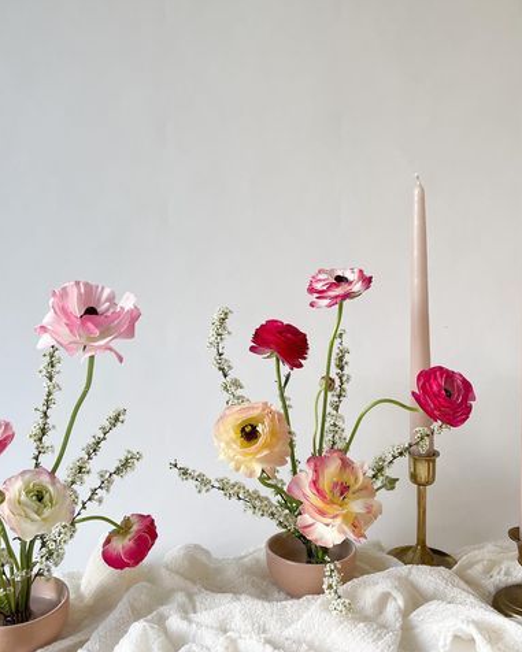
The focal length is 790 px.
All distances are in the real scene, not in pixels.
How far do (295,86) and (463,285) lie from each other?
0.33 metres

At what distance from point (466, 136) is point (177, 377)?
1.57ft

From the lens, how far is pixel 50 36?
93 cm

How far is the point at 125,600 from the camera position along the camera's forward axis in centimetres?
75

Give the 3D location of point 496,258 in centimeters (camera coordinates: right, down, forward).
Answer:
(30, -9, 102)

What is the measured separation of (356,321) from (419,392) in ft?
0.98

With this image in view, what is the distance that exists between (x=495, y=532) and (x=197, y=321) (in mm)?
455

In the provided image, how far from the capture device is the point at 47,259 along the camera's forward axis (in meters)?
0.95

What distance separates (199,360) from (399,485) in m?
0.30

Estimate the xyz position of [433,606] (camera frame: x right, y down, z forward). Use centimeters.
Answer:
(16, 25, 73)

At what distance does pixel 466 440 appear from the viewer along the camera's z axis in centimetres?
102

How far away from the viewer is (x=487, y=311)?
102 centimetres

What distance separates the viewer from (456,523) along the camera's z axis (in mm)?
1004

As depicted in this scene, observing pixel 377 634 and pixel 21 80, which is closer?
pixel 377 634

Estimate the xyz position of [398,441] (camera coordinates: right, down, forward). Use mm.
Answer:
(174, 147, 1014)

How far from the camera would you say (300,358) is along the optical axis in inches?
29.3

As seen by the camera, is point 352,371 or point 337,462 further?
point 352,371

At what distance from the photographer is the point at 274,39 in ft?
3.18

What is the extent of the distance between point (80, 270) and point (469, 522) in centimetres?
58

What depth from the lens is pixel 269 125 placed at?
38.5 inches
